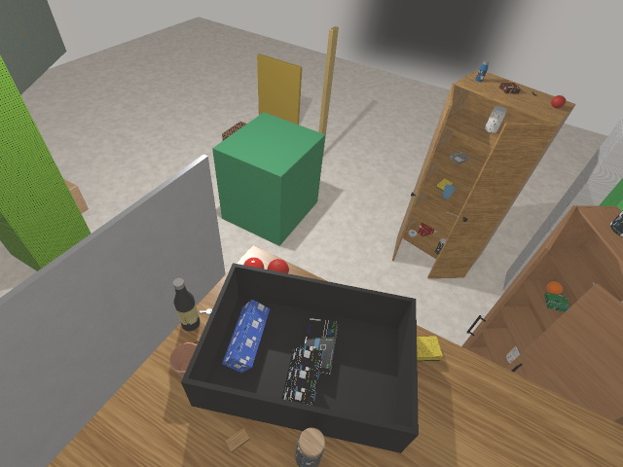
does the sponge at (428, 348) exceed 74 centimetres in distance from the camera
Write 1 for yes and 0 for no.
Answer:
1
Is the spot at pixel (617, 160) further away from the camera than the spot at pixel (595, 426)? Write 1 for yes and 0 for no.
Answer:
1
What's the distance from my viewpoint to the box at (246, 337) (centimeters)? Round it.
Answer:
113 centimetres
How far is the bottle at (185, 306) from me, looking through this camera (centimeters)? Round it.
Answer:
111 centimetres
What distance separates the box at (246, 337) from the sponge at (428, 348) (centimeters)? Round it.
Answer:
59 centimetres
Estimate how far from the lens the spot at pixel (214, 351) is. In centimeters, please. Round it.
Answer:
114 centimetres
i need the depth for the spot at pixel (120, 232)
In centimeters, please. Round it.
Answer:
108 centimetres
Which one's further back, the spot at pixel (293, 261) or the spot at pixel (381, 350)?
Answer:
the spot at pixel (293, 261)
